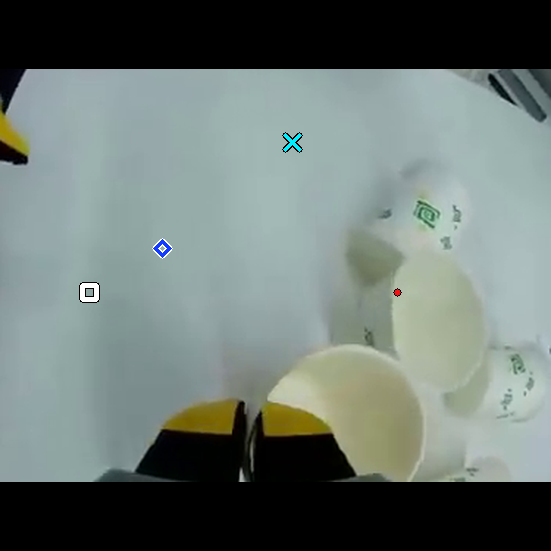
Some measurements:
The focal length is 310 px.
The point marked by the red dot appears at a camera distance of 13.4 centimetres.
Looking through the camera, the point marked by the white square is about 17.2 centimetres away.
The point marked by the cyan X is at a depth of 24.9 centimetres.
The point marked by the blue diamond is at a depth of 19.3 centimetres.
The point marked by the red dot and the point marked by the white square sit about 17.9 centimetres from each other.
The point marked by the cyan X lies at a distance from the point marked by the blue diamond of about 14.5 centimetres.
